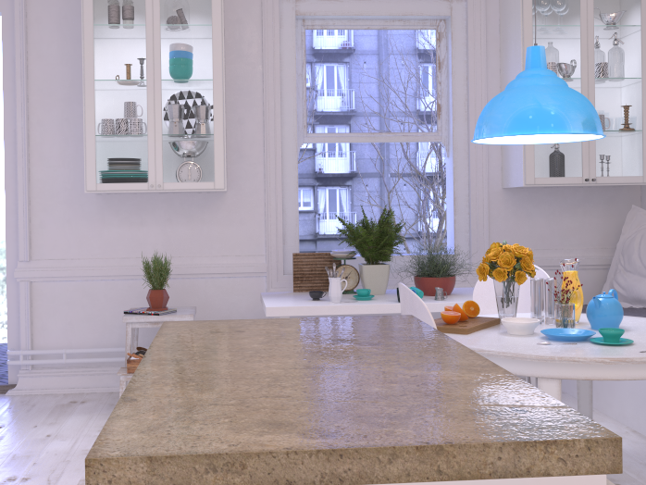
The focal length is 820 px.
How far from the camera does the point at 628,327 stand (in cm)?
336

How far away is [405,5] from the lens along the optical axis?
17.5 feet

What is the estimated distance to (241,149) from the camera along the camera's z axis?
520cm

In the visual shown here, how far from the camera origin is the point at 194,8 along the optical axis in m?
4.74

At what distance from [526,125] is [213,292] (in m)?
2.53

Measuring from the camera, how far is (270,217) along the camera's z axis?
5233 millimetres

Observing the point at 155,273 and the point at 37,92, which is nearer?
the point at 155,273

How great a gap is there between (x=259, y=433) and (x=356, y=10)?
4575 millimetres

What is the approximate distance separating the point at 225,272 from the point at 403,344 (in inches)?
140

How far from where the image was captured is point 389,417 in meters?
1.14

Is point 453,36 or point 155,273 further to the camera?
point 453,36

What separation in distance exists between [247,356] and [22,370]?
393 centimetres

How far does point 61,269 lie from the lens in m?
5.09

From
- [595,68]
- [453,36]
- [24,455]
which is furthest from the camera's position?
[453,36]

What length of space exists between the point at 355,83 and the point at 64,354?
255 cm

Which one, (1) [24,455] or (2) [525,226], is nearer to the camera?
(1) [24,455]

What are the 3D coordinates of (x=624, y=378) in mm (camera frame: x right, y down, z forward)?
(980, 440, 2728)

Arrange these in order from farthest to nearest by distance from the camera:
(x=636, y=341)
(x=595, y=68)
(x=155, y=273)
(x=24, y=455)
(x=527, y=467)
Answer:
(x=595, y=68) > (x=155, y=273) > (x=24, y=455) > (x=636, y=341) > (x=527, y=467)

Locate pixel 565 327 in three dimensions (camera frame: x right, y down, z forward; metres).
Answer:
(0.94, 0.33, 3.25)

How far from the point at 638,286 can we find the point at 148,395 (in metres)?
4.36

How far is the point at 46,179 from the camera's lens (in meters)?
5.07

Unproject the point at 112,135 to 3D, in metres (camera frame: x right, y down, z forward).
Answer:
(-1.23, -0.62, 4.72)

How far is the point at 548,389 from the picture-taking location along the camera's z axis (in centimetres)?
278
